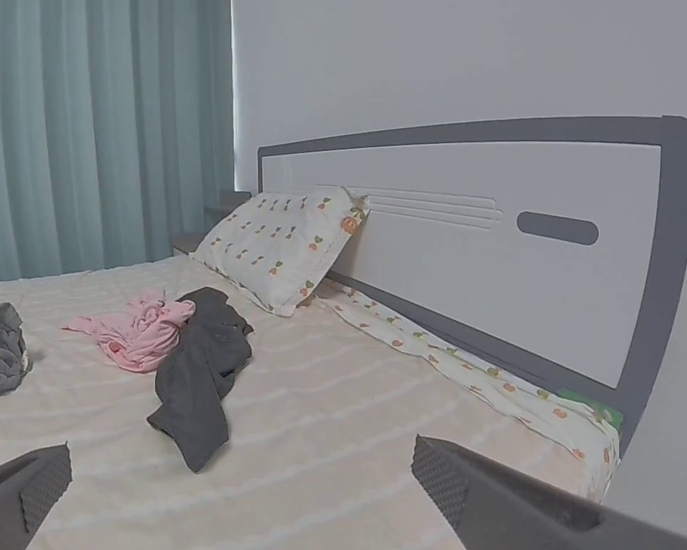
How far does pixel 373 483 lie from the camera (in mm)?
427

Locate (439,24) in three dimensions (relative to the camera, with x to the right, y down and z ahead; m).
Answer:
(0.254, -0.568, 0.778)

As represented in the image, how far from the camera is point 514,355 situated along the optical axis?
0.745 meters

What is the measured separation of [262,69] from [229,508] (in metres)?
1.640

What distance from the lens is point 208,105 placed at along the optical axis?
5.551ft

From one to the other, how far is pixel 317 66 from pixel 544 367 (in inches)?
43.25

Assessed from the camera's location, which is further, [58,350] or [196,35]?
[196,35]

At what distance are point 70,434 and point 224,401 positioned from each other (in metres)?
0.241

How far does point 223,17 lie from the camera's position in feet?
5.231

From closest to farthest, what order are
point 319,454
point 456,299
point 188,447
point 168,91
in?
point 188,447 < point 319,454 < point 456,299 < point 168,91

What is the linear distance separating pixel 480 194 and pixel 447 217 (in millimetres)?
99

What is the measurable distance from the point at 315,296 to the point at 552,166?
66.2 cm

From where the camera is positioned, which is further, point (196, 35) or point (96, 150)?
point (196, 35)

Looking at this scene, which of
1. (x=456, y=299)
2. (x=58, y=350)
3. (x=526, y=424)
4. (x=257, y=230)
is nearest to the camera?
(x=526, y=424)

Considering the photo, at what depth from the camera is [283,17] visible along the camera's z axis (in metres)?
1.277

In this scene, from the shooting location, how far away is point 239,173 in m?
1.812

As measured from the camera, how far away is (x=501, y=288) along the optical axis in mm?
765

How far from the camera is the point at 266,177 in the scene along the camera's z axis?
1535mm

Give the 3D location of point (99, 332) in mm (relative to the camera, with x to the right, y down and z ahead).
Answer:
(-491, 126, 641)

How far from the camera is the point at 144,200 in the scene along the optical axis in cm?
157.5

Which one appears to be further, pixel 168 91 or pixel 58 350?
pixel 168 91

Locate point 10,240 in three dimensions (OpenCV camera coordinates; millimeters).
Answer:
(-1399, -145, 1148)

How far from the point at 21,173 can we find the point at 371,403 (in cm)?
163.3
